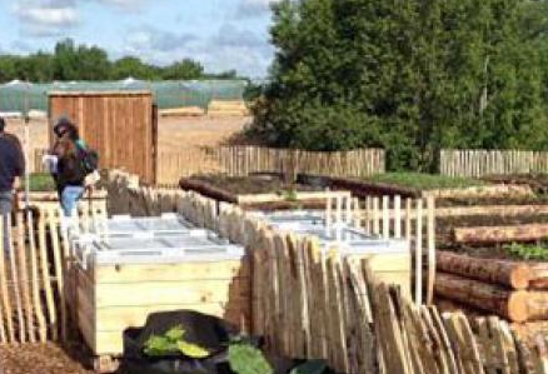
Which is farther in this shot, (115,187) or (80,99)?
(80,99)

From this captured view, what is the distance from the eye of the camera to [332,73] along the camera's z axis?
1283 inches

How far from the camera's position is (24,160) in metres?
12.7

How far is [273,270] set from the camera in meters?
7.43

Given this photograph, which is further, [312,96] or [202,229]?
[312,96]

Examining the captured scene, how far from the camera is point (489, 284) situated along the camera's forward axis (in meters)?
8.23

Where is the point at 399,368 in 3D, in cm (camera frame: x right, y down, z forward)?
(66, 97, 534)

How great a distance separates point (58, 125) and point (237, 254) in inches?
184

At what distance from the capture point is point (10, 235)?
9082mm

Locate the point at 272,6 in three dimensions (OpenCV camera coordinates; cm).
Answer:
(-7, -669, 3590)

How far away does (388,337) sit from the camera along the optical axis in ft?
17.8

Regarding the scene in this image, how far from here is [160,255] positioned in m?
8.03

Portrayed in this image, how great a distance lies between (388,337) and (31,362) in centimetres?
412

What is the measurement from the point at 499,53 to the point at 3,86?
34.7 metres

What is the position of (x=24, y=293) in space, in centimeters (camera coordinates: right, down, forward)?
(-238, 102, 910)

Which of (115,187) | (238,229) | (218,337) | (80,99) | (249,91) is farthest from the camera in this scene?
(249,91)

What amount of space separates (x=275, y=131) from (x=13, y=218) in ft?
74.8

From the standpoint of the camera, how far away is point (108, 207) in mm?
15771

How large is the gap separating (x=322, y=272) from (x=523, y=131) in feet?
86.4

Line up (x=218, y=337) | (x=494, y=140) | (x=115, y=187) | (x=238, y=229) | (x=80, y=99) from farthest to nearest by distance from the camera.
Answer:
(x=494, y=140), (x=80, y=99), (x=115, y=187), (x=238, y=229), (x=218, y=337)

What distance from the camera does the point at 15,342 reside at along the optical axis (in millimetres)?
9188

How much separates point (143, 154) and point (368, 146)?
856 cm

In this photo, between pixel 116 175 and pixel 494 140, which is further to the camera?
pixel 494 140
